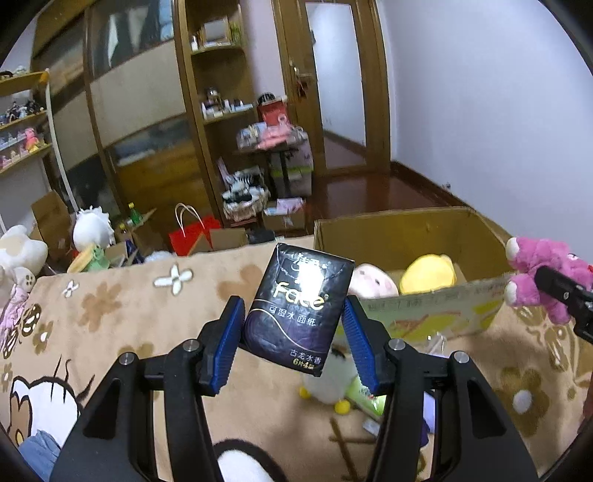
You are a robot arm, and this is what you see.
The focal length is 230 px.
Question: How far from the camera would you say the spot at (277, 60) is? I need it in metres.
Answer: 1.38 metres from the camera.

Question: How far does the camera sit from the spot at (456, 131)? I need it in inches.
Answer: The depth is 43 inches.

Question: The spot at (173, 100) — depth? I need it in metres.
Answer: Roughly 0.96 metres.

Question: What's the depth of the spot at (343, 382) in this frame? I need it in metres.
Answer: I'd estimate 0.20 metres.

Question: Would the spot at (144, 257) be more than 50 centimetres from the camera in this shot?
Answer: Yes

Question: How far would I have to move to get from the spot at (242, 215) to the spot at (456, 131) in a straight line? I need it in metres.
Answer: Just about 1.48 metres.

